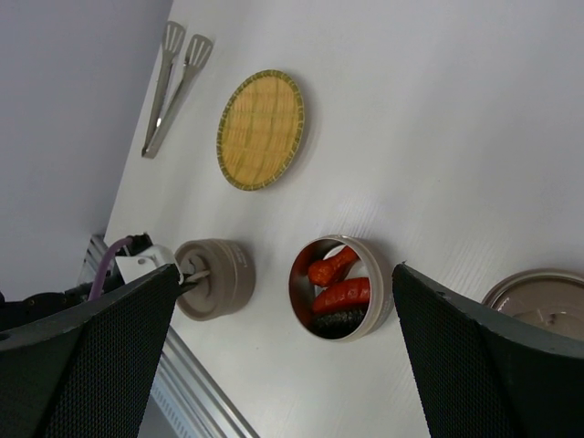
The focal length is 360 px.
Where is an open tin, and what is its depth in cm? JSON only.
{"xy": [368, 248], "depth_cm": 37.7}
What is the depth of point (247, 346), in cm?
52.7
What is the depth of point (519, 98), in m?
0.329
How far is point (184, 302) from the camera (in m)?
0.520
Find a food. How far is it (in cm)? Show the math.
Position in the image: (339, 295)
Opposite edges: (338, 282), (344, 309)
Span in pixels = sqrt((344 - 338)^2 + (309 - 282)^2) = 28 px
Physical span: about 3.0 cm
Depth = focal length * physical span / span in pixels = 360 * 3.0 / 28 = 38.6 cm
